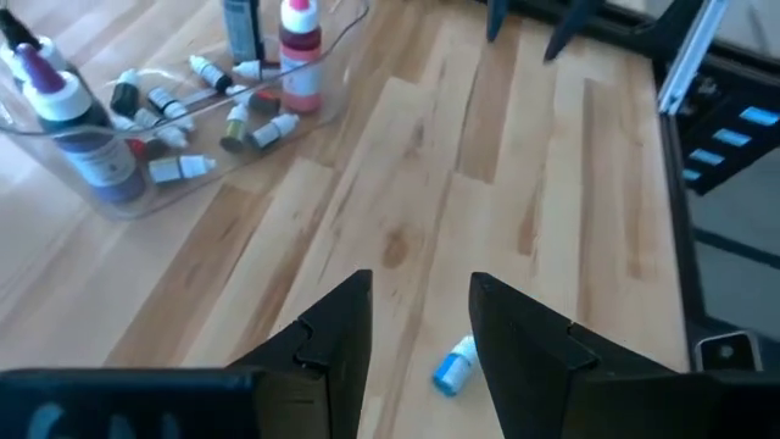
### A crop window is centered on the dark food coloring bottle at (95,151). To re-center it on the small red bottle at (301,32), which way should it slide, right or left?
Right.

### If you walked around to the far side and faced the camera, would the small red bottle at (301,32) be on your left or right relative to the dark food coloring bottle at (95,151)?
Left.

